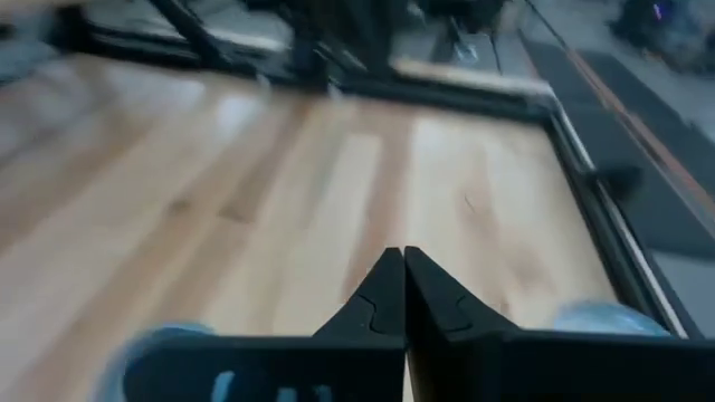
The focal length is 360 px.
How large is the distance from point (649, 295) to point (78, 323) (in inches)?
17.11

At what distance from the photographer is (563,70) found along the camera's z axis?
2.964 meters

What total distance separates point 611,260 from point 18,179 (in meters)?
0.566

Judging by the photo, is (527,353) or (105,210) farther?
(105,210)

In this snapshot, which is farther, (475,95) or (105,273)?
(475,95)

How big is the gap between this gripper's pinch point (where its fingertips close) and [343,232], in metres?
0.228

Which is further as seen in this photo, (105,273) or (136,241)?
(136,241)

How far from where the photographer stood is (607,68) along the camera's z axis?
10.343 feet

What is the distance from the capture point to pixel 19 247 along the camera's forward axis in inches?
11.29

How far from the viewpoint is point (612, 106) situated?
100.39 inches

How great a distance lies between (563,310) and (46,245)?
42.5 centimetres

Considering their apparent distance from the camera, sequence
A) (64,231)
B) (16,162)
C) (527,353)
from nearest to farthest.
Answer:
(527,353) → (64,231) → (16,162)

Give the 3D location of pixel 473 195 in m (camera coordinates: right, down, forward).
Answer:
(0.118, -0.009, 0.394)

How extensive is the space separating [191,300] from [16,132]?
12.73 inches

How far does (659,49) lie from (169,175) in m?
4.687

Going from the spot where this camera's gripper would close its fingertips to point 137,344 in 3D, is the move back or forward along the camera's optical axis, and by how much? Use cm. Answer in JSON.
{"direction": "forward", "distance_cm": 13.1}

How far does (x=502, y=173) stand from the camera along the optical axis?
0.433m

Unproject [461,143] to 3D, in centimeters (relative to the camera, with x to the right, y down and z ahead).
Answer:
(12.7, -8.0, 47.3)

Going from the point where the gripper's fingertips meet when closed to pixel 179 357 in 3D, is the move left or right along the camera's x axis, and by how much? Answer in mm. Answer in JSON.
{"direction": "left", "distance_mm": 29}

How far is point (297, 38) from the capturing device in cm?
50.7

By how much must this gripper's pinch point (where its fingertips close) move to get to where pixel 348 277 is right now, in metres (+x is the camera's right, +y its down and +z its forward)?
(-0.024, 0.042, 0.189)

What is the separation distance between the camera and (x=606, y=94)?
2723 mm

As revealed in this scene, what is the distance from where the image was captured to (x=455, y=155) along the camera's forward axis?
45.1 centimetres

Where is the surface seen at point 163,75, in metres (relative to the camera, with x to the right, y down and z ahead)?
(-0.298, -0.192, 0.532)

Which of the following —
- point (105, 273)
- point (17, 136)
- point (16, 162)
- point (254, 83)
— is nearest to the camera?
point (105, 273)

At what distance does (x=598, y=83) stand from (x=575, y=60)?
0.452 m

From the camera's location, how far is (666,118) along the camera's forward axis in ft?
8.246
